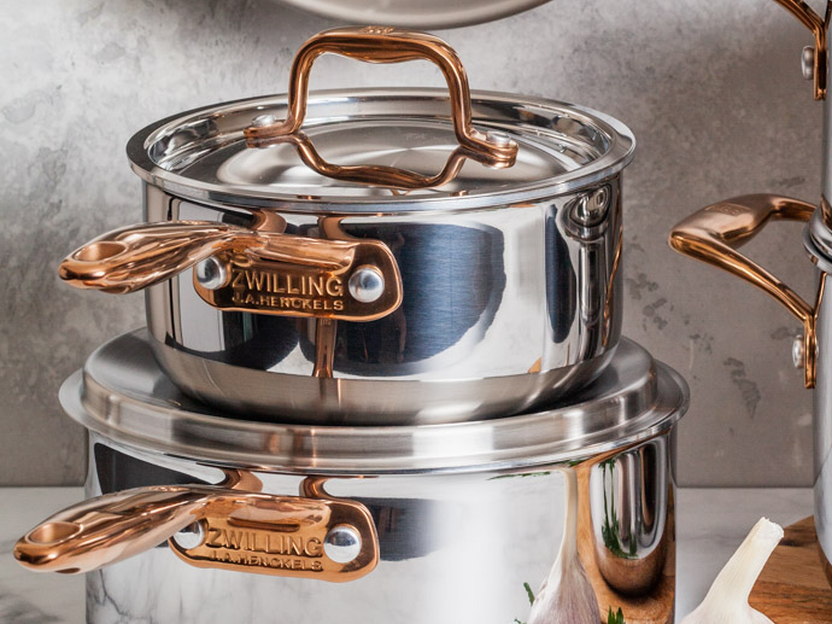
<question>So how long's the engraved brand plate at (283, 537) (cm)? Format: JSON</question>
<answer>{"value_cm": 6.8}</answer>
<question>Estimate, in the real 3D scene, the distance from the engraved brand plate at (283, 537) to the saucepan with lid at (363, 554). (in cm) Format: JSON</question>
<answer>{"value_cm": 2.7}</answer>
